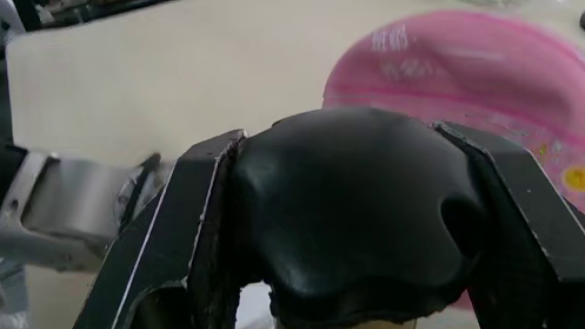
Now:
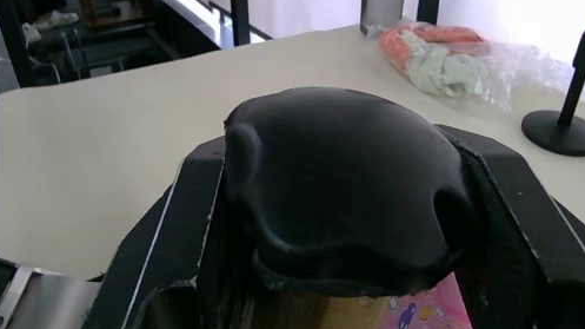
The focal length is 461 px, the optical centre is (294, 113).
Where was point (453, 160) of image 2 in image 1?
on the gripper
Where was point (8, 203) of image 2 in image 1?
[27, 136]
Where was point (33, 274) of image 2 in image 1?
[49, 159]
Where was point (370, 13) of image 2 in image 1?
out of view
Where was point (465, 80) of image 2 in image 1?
out of view
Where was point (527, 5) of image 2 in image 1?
out of view
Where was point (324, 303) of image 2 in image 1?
on the gripper
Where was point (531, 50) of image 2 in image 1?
out of view
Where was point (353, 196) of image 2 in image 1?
on the gripper
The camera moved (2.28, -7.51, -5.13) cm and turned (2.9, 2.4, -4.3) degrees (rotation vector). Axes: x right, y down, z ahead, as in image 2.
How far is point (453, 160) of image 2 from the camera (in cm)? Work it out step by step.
Same point in image 1: it moves with the camera, so can't triangulate
Depth ≈ 7.3 cm
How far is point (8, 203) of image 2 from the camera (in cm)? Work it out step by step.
Same point in image 1: (27, 136)
Lens distortion: small
Corrected for the turn = (27, 136) rotated by (-2.9, -2.4, 4.3) degrees = (-2, 139)
Shift in y = 139 - 203 = -64 px
Pixels from centre = 139 - 113 = 26 px
Depth = (focal length * move down - pixels from centre * move ahead) / shift = (461 * (-7.51) - 26 * (-5.13)) / (-64) = (-3462.11 - (-133.38)) / (-64) = -3328.73 / (-64) = 52.0 cm
